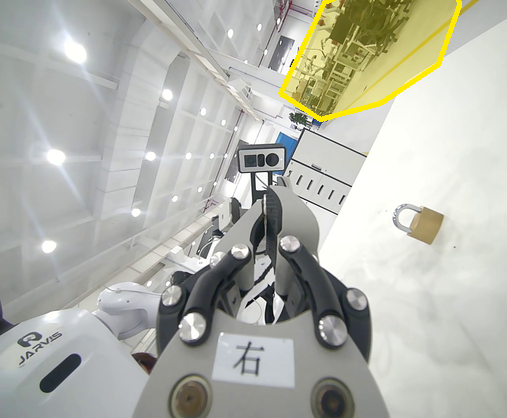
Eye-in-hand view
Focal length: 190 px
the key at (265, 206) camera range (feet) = 0.4
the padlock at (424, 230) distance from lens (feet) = 0.8
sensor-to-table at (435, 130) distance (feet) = 1.0
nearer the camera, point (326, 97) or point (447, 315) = point (447, 315)
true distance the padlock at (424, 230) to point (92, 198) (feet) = 13.7
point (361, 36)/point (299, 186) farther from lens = point (361, 36)
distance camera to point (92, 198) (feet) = 10.3
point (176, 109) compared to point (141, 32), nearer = point (141, 32)
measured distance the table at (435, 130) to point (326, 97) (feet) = 19.5
